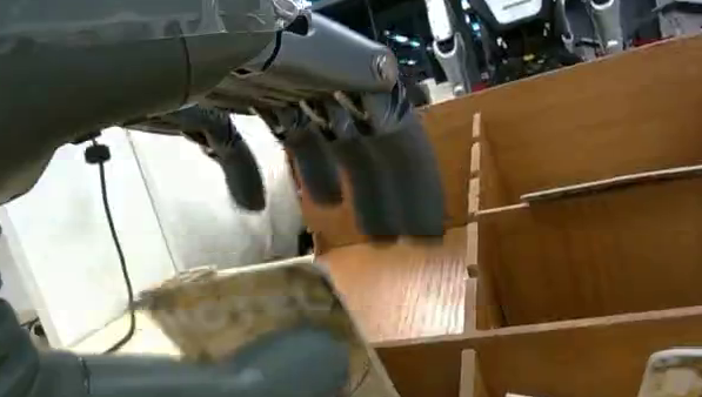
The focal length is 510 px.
Point (119, 337) sits 0.52 m from the camera.
The distance from the camera to point (527, 51) is 1.79 m.
In camera coordinates, point (523, 47) has a depth of 1.79 m.
The image puts point (541, 44) at a depth of 1.77 m.
